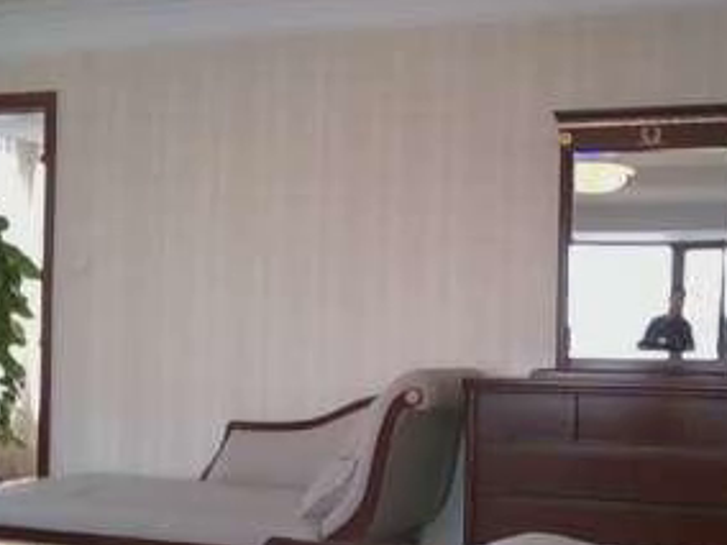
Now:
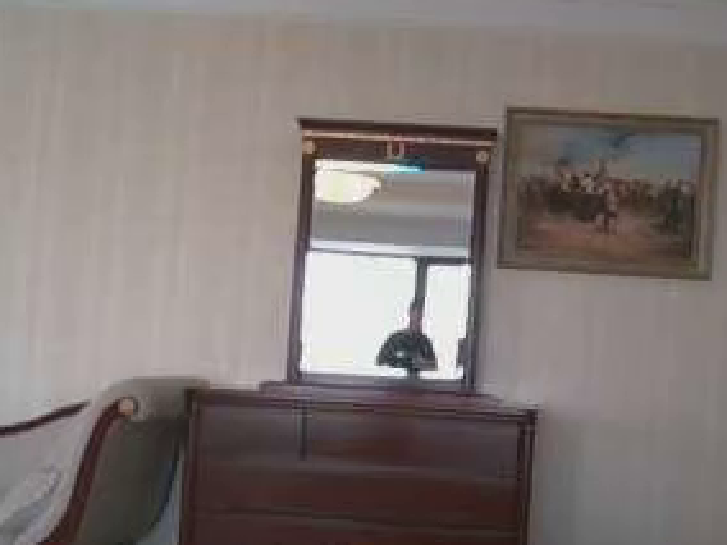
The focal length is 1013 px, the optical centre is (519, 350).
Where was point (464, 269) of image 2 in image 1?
[726, 250]
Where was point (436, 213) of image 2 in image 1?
[701, 196]
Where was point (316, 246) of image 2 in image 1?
[578, 239]
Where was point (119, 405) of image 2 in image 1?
[405, 396]
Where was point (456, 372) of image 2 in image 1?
[723, 352]
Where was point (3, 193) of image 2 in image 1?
[294, 208]
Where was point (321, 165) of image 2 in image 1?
[578, 157]
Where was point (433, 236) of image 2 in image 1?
[700, 219]
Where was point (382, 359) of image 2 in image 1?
[647, 343]
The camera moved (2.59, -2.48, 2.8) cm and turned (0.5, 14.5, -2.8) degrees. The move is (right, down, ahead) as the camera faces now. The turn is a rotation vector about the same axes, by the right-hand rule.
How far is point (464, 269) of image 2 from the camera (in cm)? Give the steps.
In image 1: (726, 250)
Lens distortion: small
With the camera's turn undone = (726, 250) rotated by (-0.5, -14.5, 2.8) degrees = (471, 265)
Parallax in x = 471 - 464 = 7 px, too small to triangulate
Depth by eye ≈ 367.1 cm
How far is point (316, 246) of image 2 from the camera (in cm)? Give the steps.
In image 1: (578, 239)
Lens distortion: small
With the camera's turn undone = (578, 239) rotated by (-0.5, -14.5, 2.8) degrees = (324, 243)
Parallax in x = 324 - 316 = 8 px, too small to triangulate
Depth by eye ≈ 367.0 cm
